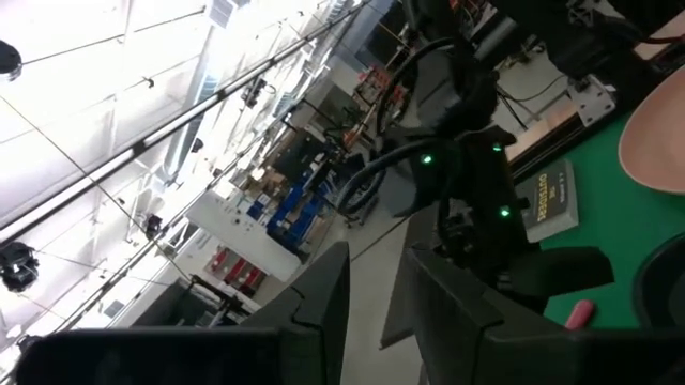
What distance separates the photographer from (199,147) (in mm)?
5110

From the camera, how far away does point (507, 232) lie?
27.8 cm

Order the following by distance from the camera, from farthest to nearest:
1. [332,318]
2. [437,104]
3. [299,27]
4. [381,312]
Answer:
[299,27] > [381,312] > [437,104] > [332,318]

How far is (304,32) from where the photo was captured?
203.44 inches

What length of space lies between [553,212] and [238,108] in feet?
17.101

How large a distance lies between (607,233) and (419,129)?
31.6 cm

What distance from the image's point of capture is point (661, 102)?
18.05 inches

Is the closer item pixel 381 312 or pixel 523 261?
pixel 523 261

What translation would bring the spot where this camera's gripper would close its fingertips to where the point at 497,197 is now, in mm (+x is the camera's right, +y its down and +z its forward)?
(117, -18, 180)

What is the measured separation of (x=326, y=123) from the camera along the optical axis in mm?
5131

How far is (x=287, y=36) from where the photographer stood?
5.167m

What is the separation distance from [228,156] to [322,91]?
5.632 ft

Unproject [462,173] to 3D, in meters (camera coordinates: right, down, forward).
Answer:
(0.099, -0.019, 0.292)

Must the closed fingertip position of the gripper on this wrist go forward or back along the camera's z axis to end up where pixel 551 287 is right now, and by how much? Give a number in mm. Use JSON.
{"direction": "forward", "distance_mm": 128}

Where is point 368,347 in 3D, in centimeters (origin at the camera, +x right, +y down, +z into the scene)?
(18.1, 116.8, 267.3)

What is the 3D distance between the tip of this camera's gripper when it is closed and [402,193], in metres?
0.184

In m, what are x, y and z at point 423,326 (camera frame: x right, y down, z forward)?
(0.019, 0.033, 0.086)

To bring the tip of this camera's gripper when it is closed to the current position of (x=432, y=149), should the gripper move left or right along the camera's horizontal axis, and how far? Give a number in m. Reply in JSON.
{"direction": "right", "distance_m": 0.062}

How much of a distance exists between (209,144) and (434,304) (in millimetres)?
5510

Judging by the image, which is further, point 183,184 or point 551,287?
point 183,184

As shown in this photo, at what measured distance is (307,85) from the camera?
5.204 m

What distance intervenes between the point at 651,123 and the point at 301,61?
17.176 ft

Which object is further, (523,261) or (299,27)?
(299,27)

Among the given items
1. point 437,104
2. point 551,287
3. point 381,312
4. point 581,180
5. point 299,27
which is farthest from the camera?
point 299,27

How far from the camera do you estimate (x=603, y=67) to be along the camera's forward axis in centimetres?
52.2

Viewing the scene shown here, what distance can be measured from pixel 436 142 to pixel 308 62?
5340 millimetres

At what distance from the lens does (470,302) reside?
0.219ft
